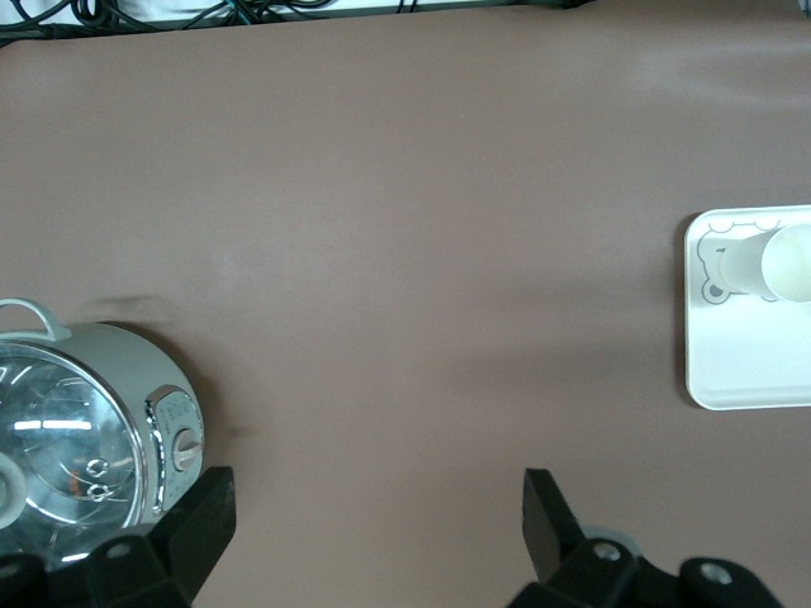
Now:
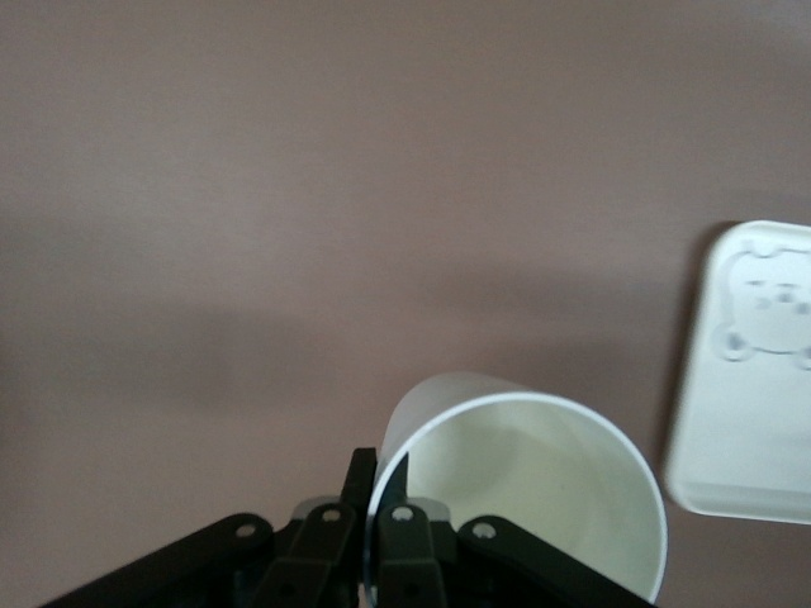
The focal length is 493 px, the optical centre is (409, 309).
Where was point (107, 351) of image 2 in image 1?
[314, 365]
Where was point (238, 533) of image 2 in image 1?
on the gripper
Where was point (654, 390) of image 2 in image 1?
[667, 332]
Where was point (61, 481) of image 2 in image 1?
[297, 452]
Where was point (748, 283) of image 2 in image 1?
[717, 251]
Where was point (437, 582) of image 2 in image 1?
on the gripper
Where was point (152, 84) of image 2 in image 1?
[320, 200]
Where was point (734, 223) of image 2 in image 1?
[698, 214]
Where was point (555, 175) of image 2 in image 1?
[574, 206]
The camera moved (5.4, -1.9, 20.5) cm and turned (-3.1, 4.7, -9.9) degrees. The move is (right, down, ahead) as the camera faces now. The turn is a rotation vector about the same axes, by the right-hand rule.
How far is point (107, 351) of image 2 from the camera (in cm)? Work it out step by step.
In image 1: (314, 365)
Lens distortion: small
Corrected for the turn = (314, 365) rotated by (3.1, -4.7, 9.9) degrees = (266, 318)
Shift in x = 266 - 107 = 159 px
Pixels from centre = 266 - 409 = -143 px
Depth = (focal length * move right - pixels from centre * move ahead) / shift = (493 * 5.4 - (-143) * 20.5) / 159 = (2662.2 - (-2931.5)) / 159 = 5593.7 / 159 = 35.2 cm
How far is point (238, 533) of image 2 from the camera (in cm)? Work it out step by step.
In image 1: it moves with the camera, so can't triangulate
Depth ≈ 11.0 cm
